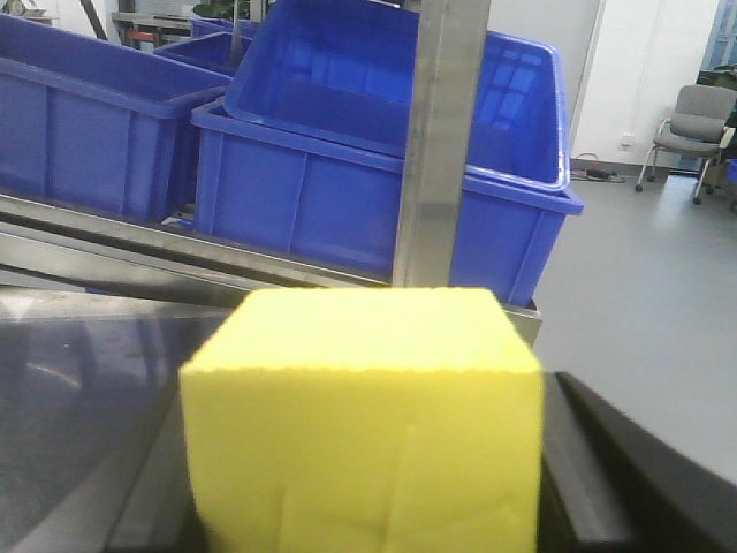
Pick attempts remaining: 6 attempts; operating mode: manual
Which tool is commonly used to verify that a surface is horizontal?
A spirit level
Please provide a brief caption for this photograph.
Yellow object before blue bins
camera to the yellow foam block at column 362, row 414 distance pls
(Unit: m)
0.075
I'd like the distance from the camera to the point at column 597, row 348. (Unit: m)
2.222
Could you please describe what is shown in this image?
A blurred yellow object with a flat top fills the foreground, with a metal post, large blue plastic bins and a grey chair behind it.
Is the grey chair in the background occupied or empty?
The grey chair is empty.
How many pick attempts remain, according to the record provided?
6 attempts
